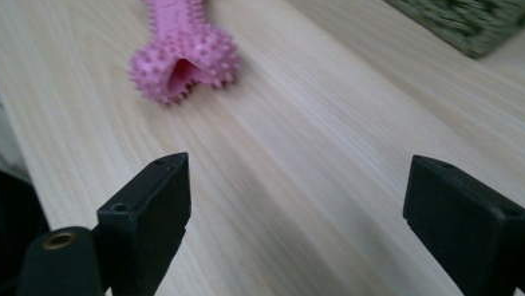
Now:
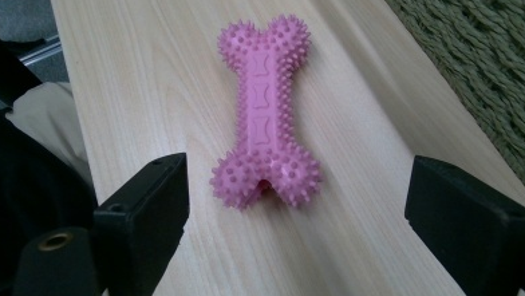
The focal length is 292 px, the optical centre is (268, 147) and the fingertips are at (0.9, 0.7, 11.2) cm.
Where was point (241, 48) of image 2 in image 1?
out of view
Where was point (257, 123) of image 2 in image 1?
[167, 17]
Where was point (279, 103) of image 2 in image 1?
out of view
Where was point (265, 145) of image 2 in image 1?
[177, 30]
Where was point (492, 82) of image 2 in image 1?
out of view
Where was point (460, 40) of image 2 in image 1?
out of view
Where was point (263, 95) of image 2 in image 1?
out of view
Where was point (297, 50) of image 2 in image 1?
out of view
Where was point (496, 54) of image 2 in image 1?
out of view
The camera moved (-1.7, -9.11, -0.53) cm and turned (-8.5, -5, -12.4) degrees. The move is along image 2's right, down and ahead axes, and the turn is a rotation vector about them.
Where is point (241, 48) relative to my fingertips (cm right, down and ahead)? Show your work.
Same point in image 1: out of view, so can't triangulate
Depth ≈ 17.4 cm
Right of the camera = (x - centre x) * depth / focal length = (241 - 268) * 17.4 / 292 = -1.6 cm
Down from the camera = (y - centre y) * depth / focal length = (48 - 147) * 17.4 / 292 = -5.9 cm
Offset = (right, down, depth) - fingertips = (-1.6, -5.9, 17.4) - (0.9, 0.7, 11.2) = (-2.5, -6.6, 6.2) cm
Would closing now pinch that exact spot? no
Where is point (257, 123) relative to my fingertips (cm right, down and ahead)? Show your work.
Same point in image 1: (167, 17)
Lens distortion: small
Corrected for the turn = (167, 17) rotated by (8.5, 5, 12.4) degrees = (224, -53)
Disparity in y = -53 - 123 = -176 px
Pixels from centre = -53 - 147 = -200 px
Depth = (focal length * move down - pixels from centre * move ahead) / disparity = (292 * (-9.11) - (-200) * (-0.53)) / (-176) = (-2660.12 - 106) / (-176) = -2766.12 / (-176) = 15.7 cm
Right of the camera = (x - centre x) * depth / focal length = (257 - 268) * 15.7 / 292 = -0.6 cm
Down from the camera = (y - centre y) * depth / focal length = (123 - 147) * 15.7 / 292 = -1.3 cm
Offset = (right, down, depth) - fingertips = (-0.6, -1.3, 15.7) - (0.9, 0.7, 11.2) = (-1.5, -2.0, 4.5) cm
Would closing now pinch that exact spot? no
